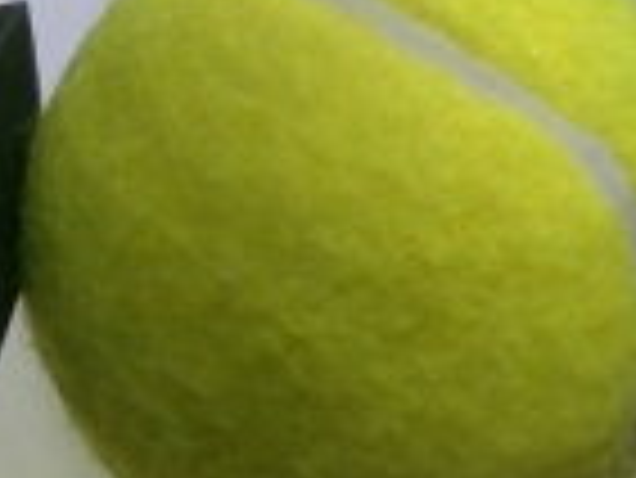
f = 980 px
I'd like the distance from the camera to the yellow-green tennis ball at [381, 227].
77 mm
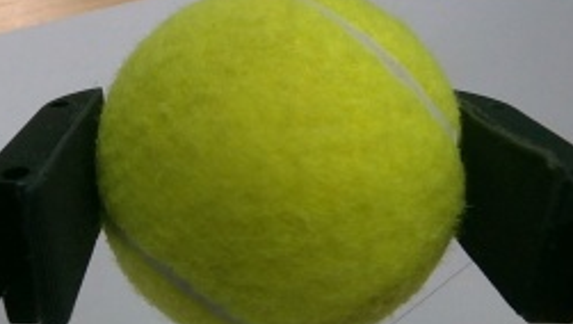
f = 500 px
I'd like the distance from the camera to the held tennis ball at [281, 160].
76 mm
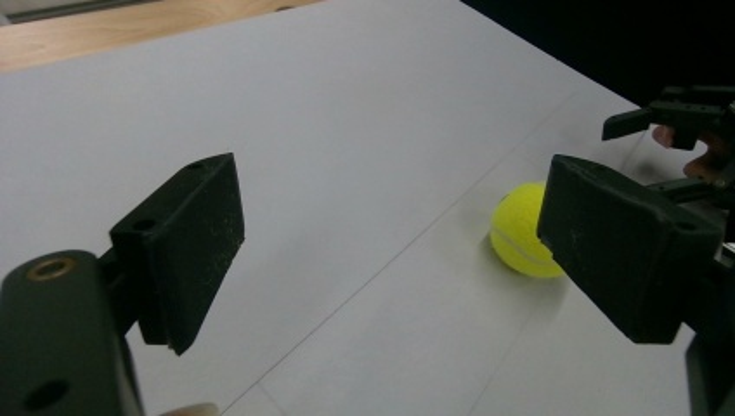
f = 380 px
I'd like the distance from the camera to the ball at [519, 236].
240 mm
